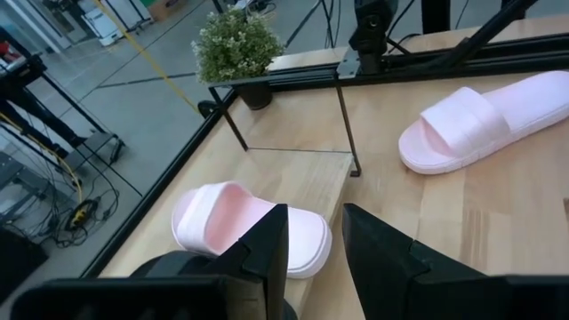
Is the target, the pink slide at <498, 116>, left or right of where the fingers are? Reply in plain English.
For the pink slide at <498, 116>, it's right.

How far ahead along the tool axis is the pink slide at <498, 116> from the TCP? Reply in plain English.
Approximately 25.7 centimetres.

